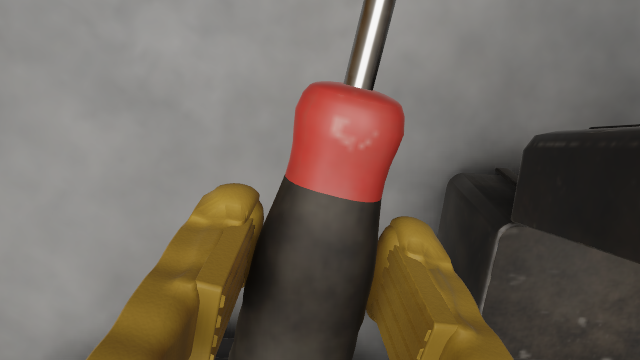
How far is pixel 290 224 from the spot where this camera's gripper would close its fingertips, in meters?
0.023

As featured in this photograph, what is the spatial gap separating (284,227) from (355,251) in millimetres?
17

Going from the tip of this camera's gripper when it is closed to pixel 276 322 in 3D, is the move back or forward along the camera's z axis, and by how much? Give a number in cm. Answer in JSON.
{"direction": "back", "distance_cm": 1.8}

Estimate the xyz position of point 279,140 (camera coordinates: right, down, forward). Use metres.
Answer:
(-0.034, -0.033, 0.411)

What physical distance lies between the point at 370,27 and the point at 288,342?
7.5 centimetres

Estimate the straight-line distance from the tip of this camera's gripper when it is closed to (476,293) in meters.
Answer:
0.237

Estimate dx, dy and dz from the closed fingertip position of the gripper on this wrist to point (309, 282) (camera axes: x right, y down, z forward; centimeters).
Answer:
(-0.1, 0.5, -2.1)

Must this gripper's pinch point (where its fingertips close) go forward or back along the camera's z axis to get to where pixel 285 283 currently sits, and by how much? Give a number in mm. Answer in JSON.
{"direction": "back", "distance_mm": 20}

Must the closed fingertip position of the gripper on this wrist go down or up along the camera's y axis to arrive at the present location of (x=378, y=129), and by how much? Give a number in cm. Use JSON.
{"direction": "up", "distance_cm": 3.0}

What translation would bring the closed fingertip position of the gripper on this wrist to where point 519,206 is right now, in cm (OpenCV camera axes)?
(11.7, -0.4, 15.2)

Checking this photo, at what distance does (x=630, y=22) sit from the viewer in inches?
15.54

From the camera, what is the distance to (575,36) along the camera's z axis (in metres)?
0.396

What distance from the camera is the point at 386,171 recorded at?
0.114 meters

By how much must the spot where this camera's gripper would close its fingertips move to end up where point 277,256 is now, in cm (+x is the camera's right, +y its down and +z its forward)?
(-0.9, -0.1, -2.0)

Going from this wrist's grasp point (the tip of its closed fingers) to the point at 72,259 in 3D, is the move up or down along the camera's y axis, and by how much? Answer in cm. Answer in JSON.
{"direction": "down", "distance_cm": 5.1}

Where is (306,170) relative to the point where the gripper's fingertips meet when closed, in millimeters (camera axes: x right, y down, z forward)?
(-2, -21, -23)

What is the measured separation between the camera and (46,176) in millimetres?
410

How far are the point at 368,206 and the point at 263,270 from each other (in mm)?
29

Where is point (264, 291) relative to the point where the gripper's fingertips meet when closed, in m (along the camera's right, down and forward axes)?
(-0.012, 0.007, -0.018)

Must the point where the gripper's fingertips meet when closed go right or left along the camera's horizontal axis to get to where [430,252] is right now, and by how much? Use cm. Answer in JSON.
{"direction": "right", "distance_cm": 2.9}
